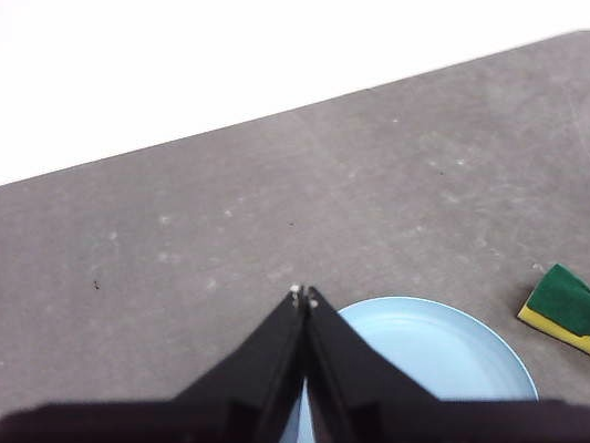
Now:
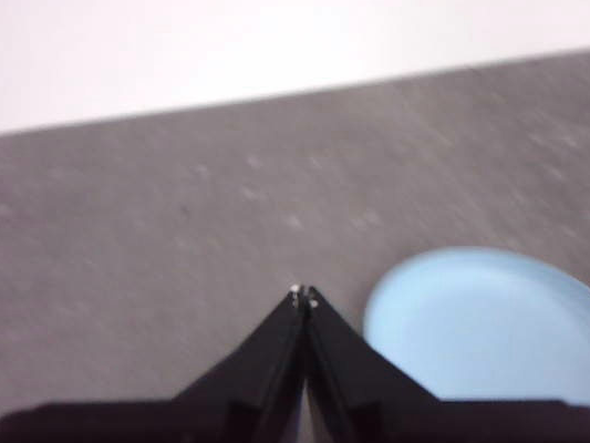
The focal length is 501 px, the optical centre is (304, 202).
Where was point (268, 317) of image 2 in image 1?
on the gripper
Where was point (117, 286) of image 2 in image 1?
[34, 386]
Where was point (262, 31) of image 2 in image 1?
[159, 79]
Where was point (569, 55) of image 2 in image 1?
[457, 68]
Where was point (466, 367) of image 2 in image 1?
hidden
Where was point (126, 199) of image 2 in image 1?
[34, 281]
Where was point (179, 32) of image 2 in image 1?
[70, 90]
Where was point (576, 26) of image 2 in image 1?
[460, 40]
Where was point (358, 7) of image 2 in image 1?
[252, 45]
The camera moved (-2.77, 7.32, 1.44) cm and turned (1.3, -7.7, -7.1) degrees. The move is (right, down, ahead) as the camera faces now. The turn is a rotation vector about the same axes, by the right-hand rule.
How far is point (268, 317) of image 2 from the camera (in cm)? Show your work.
In image 1: it moves with the camera, so can't triangulate
Depth by eye ~ 11.1 cm
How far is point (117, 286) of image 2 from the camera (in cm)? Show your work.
In image 1: (34, 386)
Lens distortion: small
Without the rotation = (34, 386) rotated by (-1.3, 7.7, 7.1) degrees = (94, 358)
Disparity in y = 358 - 286 = 72 px
Pixels from centre = 358 - 202 = 156 px
Depth = (focal length * move down - pixels from centre * move ahead) / disparity = (501 * 7.32 - 156 * 1.44) / 72 = (3667.32 - 224.64) / 72 = 3442.68 / 72 = 47.8 cm
